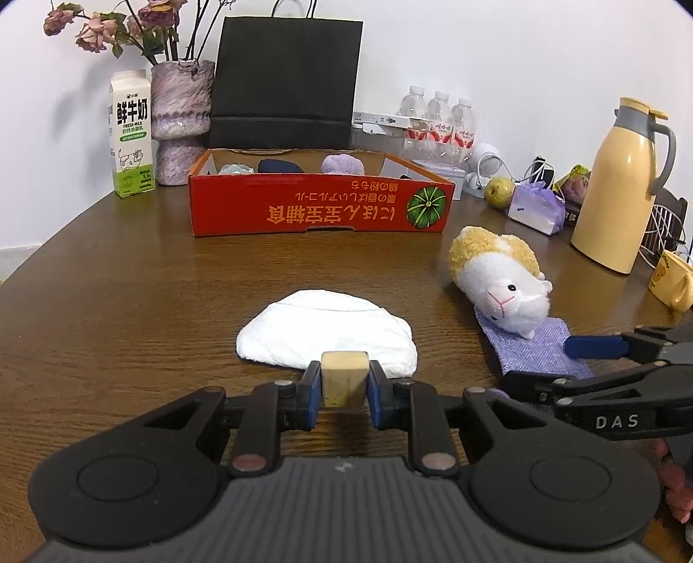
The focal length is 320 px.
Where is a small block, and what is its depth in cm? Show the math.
Position in the image: (345, 370)
Endpoints: (345, 351), (345, 406)
Span in pixels = 406 - 351 = 55 px
True span ~ 2.5 cm
Distance from the camera = focal length * true span / span in pixels = 320 * 2.5 / 55 = 14.5 cm
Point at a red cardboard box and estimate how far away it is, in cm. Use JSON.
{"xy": [398, 196], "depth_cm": 38.0}
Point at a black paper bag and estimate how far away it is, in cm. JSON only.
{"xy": [285, 82], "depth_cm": 47.5}
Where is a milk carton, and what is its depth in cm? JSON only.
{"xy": [131, 88], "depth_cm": 37.8}
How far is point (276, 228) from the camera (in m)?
0.358
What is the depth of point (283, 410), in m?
0.095
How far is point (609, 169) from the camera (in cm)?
38.2
